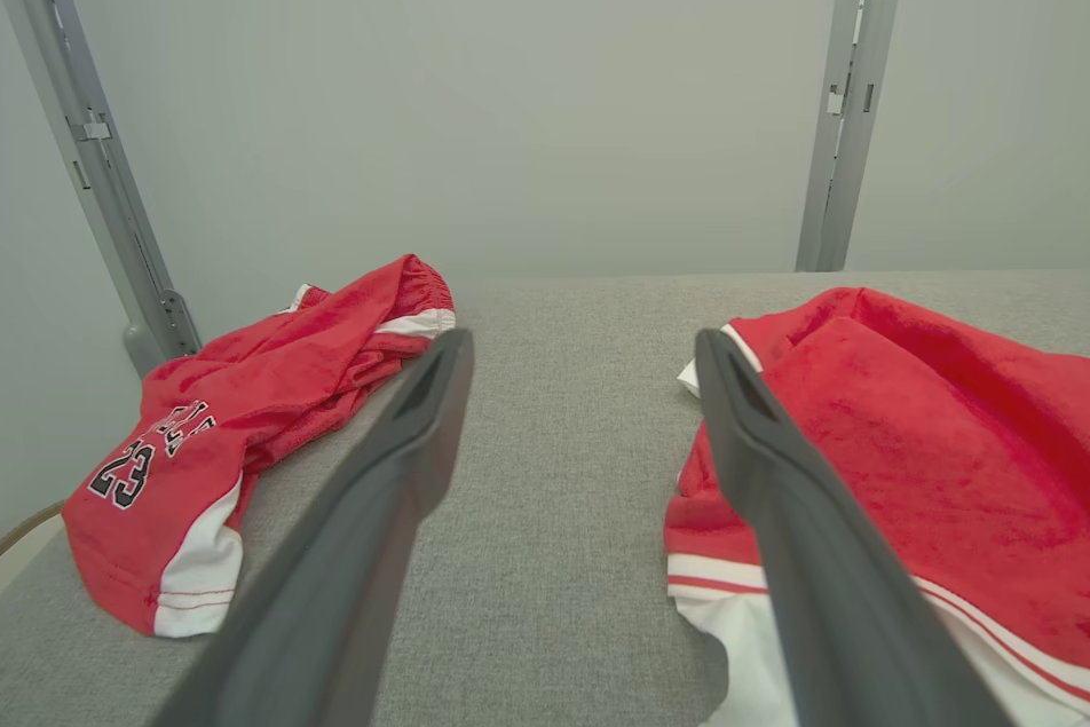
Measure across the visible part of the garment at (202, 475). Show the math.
Real size ~ 22.6 cm
Edges: (100, 606), (355, 280)
Size in pixels = sqrt((355 - 100)**2 + (606 - 280)**2) = 414 px
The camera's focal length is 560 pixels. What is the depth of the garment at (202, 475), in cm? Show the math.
Depth = focal length * real size / size in pixels = 560 * 22.6 / 414 = 30.6 cm
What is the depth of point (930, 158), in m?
0.74
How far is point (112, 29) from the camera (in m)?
0.70
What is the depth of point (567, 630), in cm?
22.2
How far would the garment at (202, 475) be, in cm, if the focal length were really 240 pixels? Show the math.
Depth = focal length * real size / size in pixels = 240 * 22.6 / 414 = 13.1 cm
